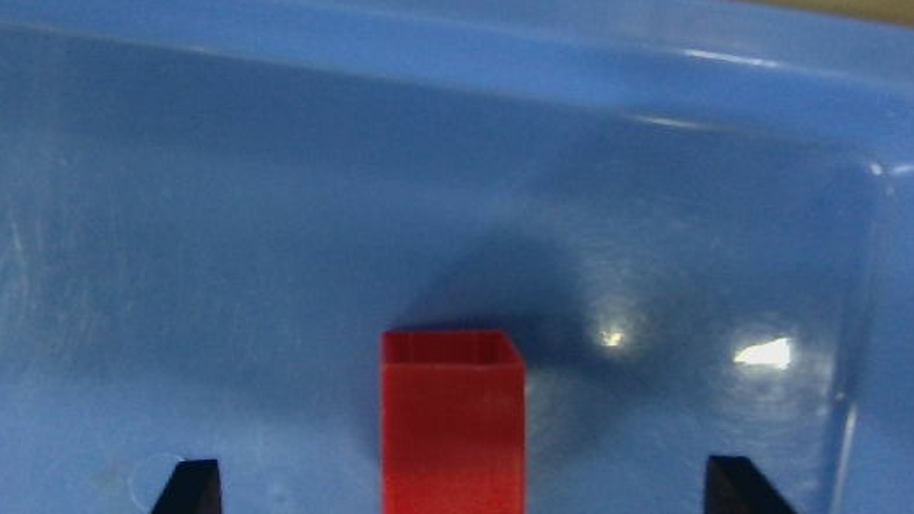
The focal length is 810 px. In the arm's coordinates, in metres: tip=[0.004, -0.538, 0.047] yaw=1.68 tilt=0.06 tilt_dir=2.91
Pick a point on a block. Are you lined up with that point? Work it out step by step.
Block: pixel (448, 449)
Going straight down, the gripper lands at: (462, 450)
Offset right in the picture ≈ -0.003 m
Offset up in the picture ≈ 0.000 m
Picture right, in the arm's axes = (cos(yaw), sin(yaw)) = (cos(1.68), sin(1.68)) = (-0.109, 0.994)
Picture up, in the arm's axes = (-sin(yaw), cos(yaw)) = (-0.994, -0.109)
Move = offset right · picture right + offset up · picture up = -0.003 · (-0.109, 0.994) + 0.000 · (-0.994, -0.109) = (0.000, -0.003) m
Target = tip + move = (0.004, -0.538) + (0.000, -0.003) = (0.004, -0.541) m
Length of the move = √(0.000² + (-0.003)²) = 0.003 m
Lined up (within 0.02 m)? 0.003 < 0.02, so yes
